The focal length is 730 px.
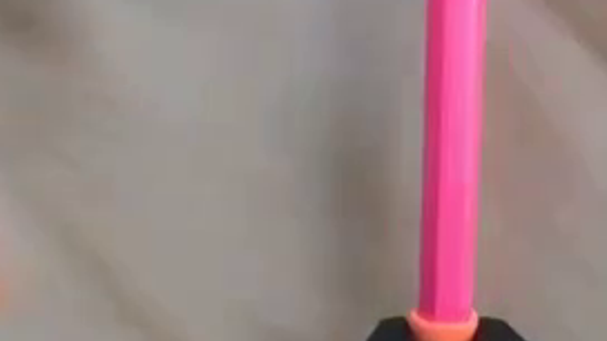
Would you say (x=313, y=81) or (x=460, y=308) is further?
(x=313, y=81)

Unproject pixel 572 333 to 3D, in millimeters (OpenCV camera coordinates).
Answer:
(43, 26, 110)

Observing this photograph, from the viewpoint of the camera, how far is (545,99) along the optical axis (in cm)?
10.6

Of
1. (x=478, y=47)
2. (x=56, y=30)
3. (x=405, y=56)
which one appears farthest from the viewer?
(x=56, y=30)

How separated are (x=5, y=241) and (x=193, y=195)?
0.043 m

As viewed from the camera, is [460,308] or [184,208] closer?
[460,308]

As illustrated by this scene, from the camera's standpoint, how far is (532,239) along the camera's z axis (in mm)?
110

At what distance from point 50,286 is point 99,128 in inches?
1.36

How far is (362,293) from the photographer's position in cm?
12.2

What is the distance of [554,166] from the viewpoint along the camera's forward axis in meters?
0.107

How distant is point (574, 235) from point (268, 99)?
5.4 centimetres

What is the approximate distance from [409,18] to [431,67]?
0.072 ft

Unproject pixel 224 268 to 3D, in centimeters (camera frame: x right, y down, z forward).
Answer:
(-1.4, 1.8, 13.1)

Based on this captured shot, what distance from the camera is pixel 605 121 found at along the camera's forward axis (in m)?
0.104

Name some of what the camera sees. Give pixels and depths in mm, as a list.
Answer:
- pink pencil [454, 50]: 90 mm

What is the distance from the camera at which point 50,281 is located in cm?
14.5

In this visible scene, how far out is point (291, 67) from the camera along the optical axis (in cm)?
12.0

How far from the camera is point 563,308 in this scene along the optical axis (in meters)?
0.110
